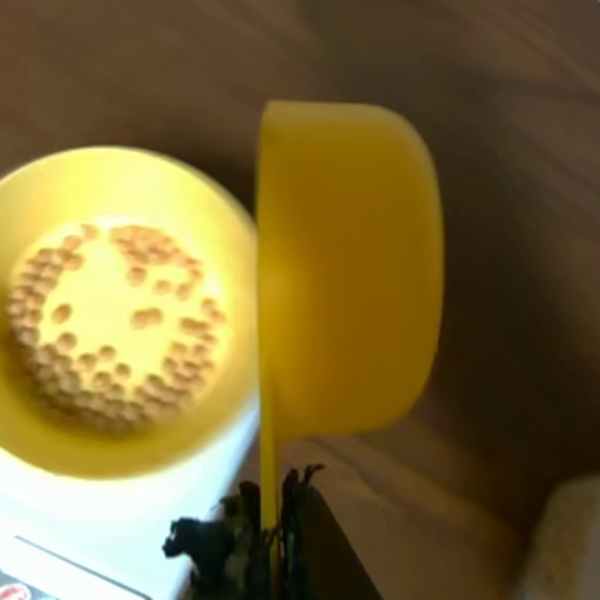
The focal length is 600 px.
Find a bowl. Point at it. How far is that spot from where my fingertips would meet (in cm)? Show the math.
Where the fingertips would meet: pixel (255, 545), depth ≈ 9.5 cm
Bowl: pixel (98, 186), depth ≈ 22.5 cm
Forward = object depth - fingertip depth = 22.5 - 9.5 = 13.0 cm
Right of the fingertips ≈ -6.0 cm
Down from the fingertips ≈ -8.8 cm
Straight-line distance = √(forward² + right² + down²) = √(13.0² + (-6.0)² + (-8.8)²) = 16.8 cm
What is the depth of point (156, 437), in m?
0.23
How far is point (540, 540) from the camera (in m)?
0.31
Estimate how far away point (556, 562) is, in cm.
28.3
